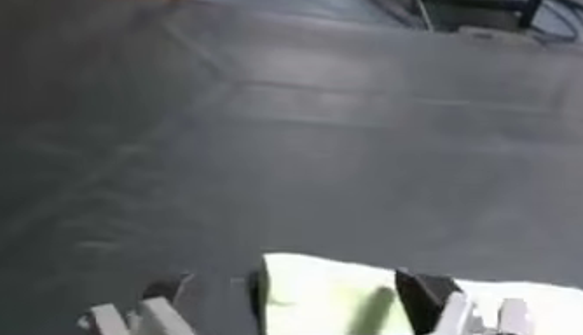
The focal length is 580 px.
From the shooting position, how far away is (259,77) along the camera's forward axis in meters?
0.34

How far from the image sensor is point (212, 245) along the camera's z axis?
241mm

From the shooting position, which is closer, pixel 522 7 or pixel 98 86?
pixel 98 86

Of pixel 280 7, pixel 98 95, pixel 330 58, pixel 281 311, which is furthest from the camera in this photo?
pixel 280 7

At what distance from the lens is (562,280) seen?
26.7 cm

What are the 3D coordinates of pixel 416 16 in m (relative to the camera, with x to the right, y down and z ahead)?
(0.489, -0.594, 2.247)

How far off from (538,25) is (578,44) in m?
0.18

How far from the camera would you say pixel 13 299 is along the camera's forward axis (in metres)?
0.20

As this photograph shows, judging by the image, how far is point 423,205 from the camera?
0.28m

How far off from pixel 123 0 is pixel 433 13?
2085mm

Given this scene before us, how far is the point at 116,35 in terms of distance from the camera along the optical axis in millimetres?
338

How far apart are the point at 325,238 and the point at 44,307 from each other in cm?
11.8

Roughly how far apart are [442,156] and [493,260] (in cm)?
7.0

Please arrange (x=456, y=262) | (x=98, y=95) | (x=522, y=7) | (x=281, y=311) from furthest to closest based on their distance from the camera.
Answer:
(x=522, y=7)
(x=98, y=95)
(x=456, y=262)
(x=281, y=311)

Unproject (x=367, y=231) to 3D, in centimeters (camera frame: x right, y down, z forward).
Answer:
(3.4, 2.9, 26.5)

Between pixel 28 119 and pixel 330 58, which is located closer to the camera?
pixel 28 119

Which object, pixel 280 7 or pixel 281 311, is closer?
pixel 281 311

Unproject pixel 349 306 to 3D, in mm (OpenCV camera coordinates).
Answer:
(25, 60, 253)

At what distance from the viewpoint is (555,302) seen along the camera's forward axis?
10.14 inches

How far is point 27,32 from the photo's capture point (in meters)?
0.32

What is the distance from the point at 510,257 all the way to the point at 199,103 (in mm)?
173

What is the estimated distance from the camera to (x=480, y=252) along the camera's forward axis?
10.63 inches

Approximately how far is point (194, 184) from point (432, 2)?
2274mm
